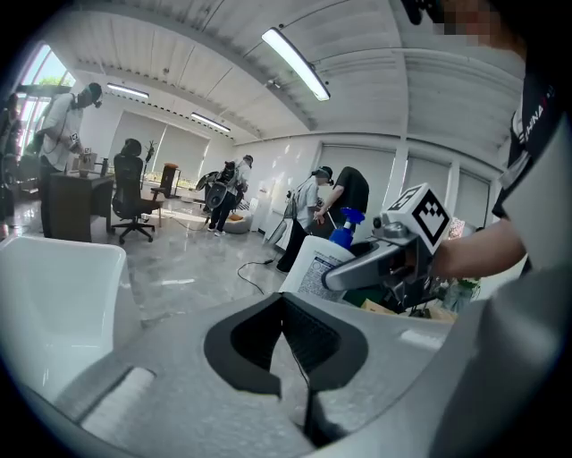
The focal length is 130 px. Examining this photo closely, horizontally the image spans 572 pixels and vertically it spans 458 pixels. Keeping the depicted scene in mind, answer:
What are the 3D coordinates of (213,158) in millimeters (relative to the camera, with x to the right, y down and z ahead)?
(-2742, -2672, 4656)

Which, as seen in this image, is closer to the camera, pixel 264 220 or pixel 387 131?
pixel 387 131

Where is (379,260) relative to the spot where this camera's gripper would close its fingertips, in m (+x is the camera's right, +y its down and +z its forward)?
(0.097, -0.016, 0.016)

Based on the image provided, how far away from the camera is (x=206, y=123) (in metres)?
3.754

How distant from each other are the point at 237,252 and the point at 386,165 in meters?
2.978

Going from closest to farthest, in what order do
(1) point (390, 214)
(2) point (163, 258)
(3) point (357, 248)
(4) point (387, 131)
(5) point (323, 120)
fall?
(1) point (390, 214) → (3) point (357, 248) → (2) point (163, 258) → (4) point (387, 131) → (5) point (323, 120)

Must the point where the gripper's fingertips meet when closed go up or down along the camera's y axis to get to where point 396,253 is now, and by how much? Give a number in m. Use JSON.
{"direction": "up", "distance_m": 0.023}

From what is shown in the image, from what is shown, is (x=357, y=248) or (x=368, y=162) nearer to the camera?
(x=357, y=248)

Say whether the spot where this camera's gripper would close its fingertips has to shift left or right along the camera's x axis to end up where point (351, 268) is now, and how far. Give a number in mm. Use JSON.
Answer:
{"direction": "right", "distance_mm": 66}

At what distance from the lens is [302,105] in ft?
6.722

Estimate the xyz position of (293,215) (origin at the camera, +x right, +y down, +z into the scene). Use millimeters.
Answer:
(132, -140, 1647)

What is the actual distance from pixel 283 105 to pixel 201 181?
284.2cm

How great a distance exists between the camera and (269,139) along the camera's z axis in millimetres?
3709

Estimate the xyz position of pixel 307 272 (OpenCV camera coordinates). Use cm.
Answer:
(3.0, 5.7, 16.0)

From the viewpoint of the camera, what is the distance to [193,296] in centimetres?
96.2

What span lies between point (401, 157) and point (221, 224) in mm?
3465

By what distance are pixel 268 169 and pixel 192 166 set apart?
3213 millimetres

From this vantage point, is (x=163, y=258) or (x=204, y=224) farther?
(x=204, y=224)

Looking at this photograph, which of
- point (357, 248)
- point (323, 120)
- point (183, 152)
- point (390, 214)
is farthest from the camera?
point (183, 152)

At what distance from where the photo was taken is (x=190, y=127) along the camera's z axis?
3655 mm

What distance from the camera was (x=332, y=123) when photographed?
7.614 ft

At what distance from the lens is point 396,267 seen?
13.1cm

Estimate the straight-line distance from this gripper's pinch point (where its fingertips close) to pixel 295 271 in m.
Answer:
0.061

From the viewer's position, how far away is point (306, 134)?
288.7cm

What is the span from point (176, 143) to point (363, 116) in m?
5.664

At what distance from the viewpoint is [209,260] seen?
5.127 feet

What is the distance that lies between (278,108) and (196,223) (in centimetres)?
304.0
